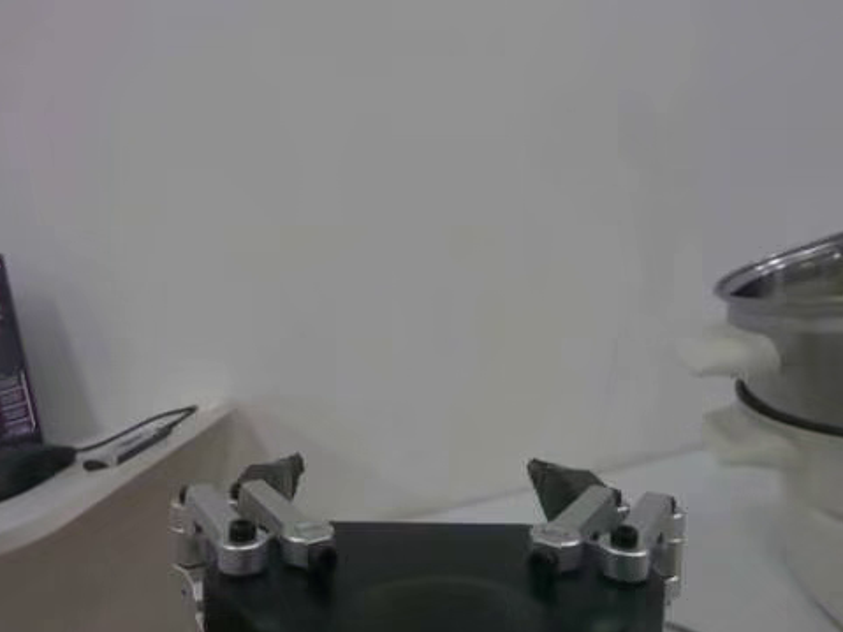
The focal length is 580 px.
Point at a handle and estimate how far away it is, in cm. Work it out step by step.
Position in the image: (741, 442)
Endpoints: (748, 466), (753, 419)
Size in pixels = √((753 - 748)² + (466 - 419)²) = 47 px
Real size ≈ 3.1 cm
Depth = focal length · real size / size in pixels = 580 · 3.1 / 47 = 38.3 cm
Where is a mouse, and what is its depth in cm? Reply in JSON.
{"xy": [11, 469], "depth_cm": 52.4}
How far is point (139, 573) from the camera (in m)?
0.794
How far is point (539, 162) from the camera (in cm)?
65.2
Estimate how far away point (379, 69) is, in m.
0.662
